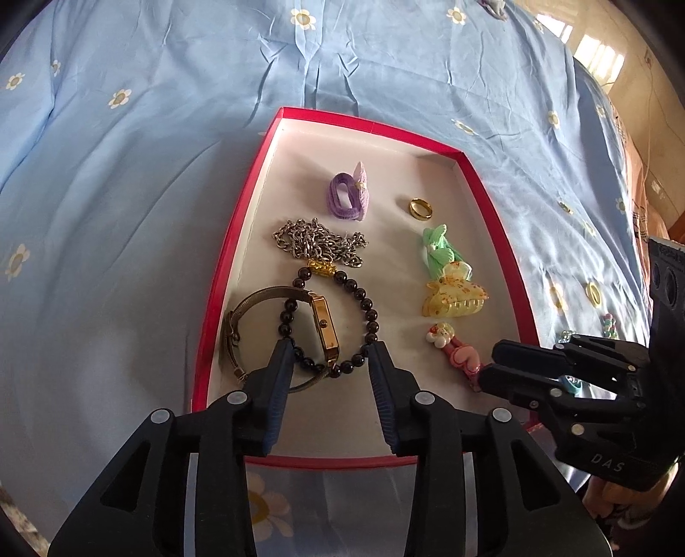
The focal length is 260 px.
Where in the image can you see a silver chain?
(317, 242)

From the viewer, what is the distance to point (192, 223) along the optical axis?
160 millimetres

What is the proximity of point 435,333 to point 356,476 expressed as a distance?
0.324 ft

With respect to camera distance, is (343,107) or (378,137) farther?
(343,107)

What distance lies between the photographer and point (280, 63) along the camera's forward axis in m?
0.30

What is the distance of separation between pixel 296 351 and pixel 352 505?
0.09 meters

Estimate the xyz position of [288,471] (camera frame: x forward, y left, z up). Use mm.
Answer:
(109, 21, -98)

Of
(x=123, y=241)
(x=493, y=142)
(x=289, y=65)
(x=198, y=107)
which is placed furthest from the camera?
(x=493, y=142)

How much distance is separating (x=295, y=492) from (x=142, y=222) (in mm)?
195

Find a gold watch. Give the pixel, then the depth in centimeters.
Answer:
(324, 328), 12.7 centimeters

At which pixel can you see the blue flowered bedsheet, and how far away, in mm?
[129,172], 193 mm

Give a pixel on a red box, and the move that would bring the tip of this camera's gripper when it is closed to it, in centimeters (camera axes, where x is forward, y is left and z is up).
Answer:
(240, 206), offset (2.1, 5.5, 8.1)

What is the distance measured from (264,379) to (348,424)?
6.5 centimetres

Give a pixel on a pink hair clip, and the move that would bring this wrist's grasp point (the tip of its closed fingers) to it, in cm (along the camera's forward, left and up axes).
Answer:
(454, 349), offset (2.2, -8.0, -0.9)

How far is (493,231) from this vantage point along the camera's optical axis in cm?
20.6

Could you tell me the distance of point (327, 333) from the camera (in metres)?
0.13

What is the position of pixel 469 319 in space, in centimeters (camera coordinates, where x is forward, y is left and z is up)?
(17.3, -10.1, -2.8)

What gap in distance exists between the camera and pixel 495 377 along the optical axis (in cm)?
12.0

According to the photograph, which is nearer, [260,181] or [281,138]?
[260,181]

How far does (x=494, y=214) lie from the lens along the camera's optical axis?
20.6cm

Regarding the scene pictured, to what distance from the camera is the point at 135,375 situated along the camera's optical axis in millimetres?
107

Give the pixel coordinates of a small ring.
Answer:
[593,294]

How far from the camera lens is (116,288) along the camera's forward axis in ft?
0.41
